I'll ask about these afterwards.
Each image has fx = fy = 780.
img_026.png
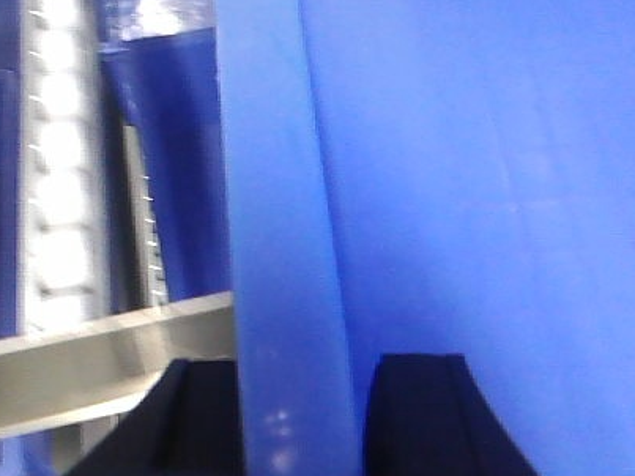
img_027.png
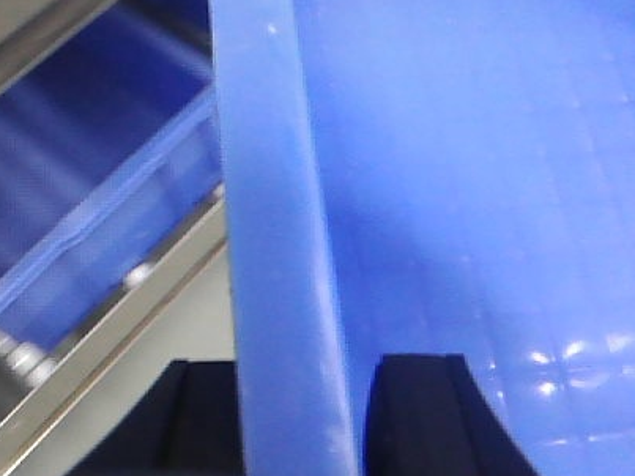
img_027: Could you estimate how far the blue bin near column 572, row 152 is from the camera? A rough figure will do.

Depth: 29 centimetres.

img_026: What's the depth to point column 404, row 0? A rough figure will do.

Somewhere near 32 centimetres.

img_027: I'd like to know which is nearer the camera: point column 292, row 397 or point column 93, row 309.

Should be point column 292, row 397.

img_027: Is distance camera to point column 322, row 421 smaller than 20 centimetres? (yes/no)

yes

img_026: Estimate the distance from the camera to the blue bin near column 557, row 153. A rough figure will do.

That's 29 centimetres.

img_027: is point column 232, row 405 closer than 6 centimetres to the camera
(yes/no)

no

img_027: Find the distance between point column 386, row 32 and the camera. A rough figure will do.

Approximately 31 centimetres.

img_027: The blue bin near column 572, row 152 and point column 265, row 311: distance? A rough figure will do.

About 21 centimetres apart.

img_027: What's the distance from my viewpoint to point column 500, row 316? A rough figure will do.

27 centimetres or so.

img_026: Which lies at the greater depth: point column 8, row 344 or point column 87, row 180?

Point column 87, row 180, by depth.

